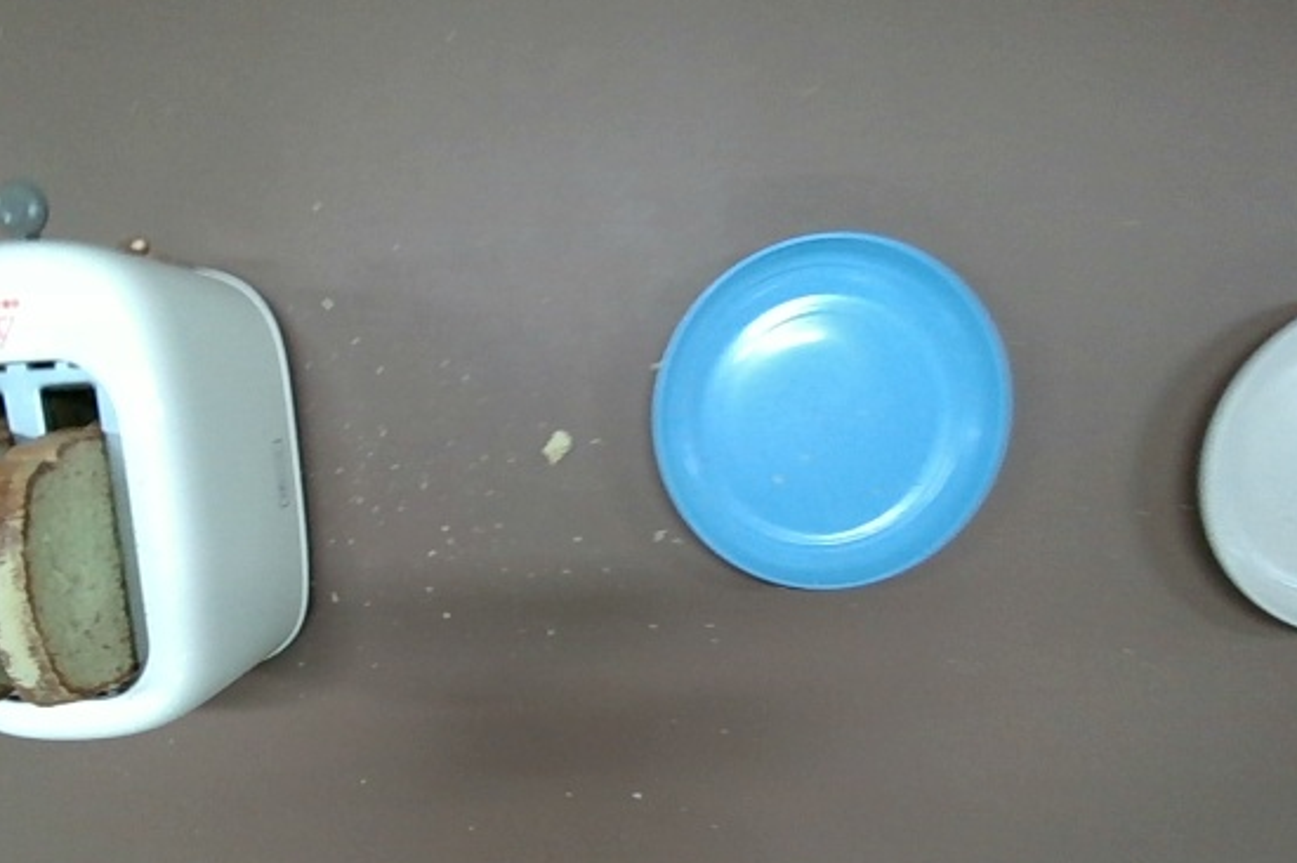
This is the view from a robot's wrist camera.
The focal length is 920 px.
Would you say the blue plate is wider than 9 centimetres? Write 1 for yes and 0 for no. 1
How far away from the viewer does the blue plate sit (centimetres)? Round it. Answer in a sentence. The blue plate lies at roughly 53 centimetres from the camera.
